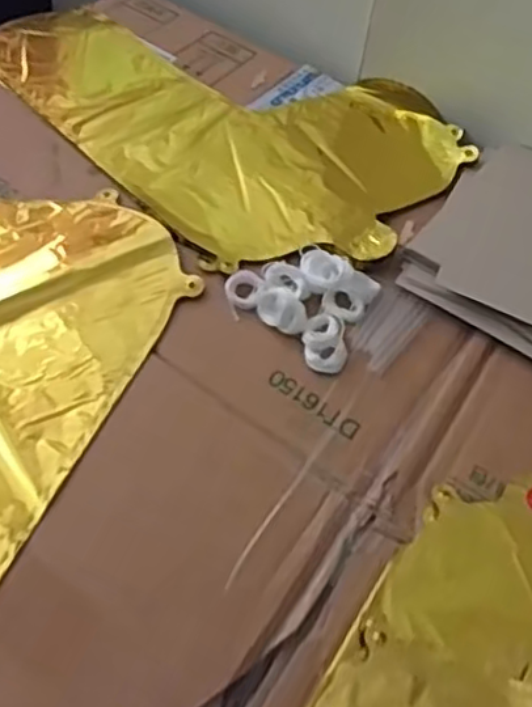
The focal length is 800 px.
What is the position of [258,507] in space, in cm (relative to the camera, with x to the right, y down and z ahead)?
(-0.4, 8.2, 47.8)

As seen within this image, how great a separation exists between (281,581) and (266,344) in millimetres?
146

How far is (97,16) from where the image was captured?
730 mm

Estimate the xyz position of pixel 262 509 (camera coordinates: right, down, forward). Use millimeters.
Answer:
(-2, 83, 478)

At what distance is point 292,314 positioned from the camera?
52.9cm

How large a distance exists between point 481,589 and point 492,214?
10.79 inches

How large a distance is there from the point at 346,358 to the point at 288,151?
195mm

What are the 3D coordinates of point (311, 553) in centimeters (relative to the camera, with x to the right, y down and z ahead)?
(2.5, 10.4, 46.9)

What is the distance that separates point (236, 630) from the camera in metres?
0.447

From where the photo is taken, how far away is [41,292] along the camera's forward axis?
0.542m

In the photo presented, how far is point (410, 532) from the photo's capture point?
1.567 ft

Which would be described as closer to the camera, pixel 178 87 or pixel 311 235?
pixel 311 235

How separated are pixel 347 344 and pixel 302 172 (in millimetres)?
161

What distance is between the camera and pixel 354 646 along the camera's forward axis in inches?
17.45

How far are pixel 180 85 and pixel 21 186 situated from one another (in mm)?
169

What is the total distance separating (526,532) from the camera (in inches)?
18.93

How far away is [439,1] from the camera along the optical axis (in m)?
0.623

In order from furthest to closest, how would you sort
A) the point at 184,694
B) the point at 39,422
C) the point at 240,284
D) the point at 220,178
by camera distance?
1. the point at 220,178
2. the point at 240,284
3. the point at 39,422
4. the point at 184,694

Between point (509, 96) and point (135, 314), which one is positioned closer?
point (135, 314)

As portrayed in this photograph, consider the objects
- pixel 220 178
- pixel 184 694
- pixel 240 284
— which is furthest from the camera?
pixel 220 178

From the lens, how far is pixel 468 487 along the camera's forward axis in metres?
0.494

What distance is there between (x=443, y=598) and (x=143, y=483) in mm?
173
